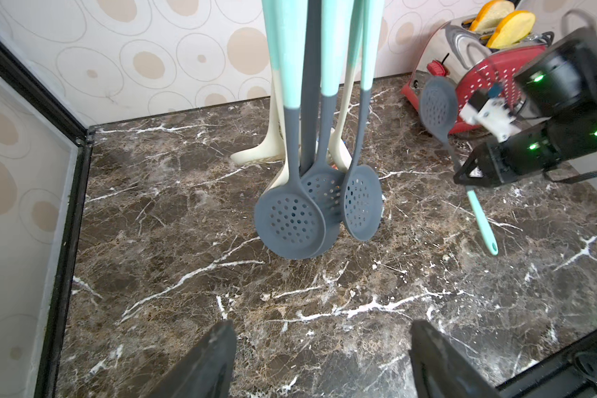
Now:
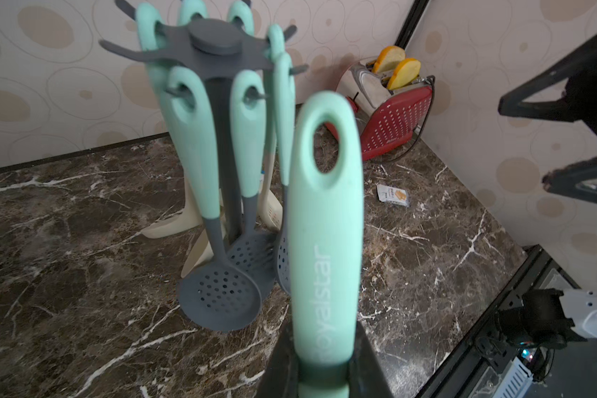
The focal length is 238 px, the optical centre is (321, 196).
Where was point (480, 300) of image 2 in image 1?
[592, 314]
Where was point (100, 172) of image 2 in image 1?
[205, 124]
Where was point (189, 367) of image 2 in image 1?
[255, 292]
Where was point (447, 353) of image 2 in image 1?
[534, 361]
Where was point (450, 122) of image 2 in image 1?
hidden
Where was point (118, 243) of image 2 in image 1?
[212, 181]
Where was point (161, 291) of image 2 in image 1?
[240, 224]
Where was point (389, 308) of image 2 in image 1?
[461, 291]
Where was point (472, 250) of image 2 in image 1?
[585, 252]
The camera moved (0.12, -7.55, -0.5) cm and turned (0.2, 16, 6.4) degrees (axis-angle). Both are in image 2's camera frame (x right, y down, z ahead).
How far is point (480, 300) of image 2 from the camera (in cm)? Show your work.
Same point in image 1: (592, 314)
Lens distortion: small, but non-square pixels can throw off triangulation
Estimated depth ≈ 55.8 cm
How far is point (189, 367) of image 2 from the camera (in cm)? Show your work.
Same point in image 1: (255, 292)
Lens distortion: small, but non-square pixels can throw off triangulation
Estimated depth ≈ 36.7 cm
